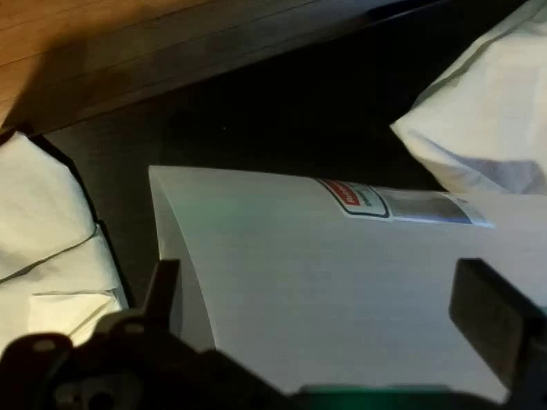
[INFO] the white container at pixel (325, 259) → the spot at pixel (172, 136) length: 18 cm.
[INFO] farther from camera (the spot at pixel (334, 272) vs the spot at pixel (172, 136)): The spot at pixel (172, 136).
[INFO] sensor-to-white container at pixel (325, 259) distance: 29 cm.
[INFO] the spot at pixel (472, 355) camera range: 32 cm.
[INFO] lens-to-spot at pixel (162, 264) distance: 15 cm.
[INFO] more distant of the spot at pixel (511, 315) / the spot at pixel (70, 251): The spot at pixel (70, 251).
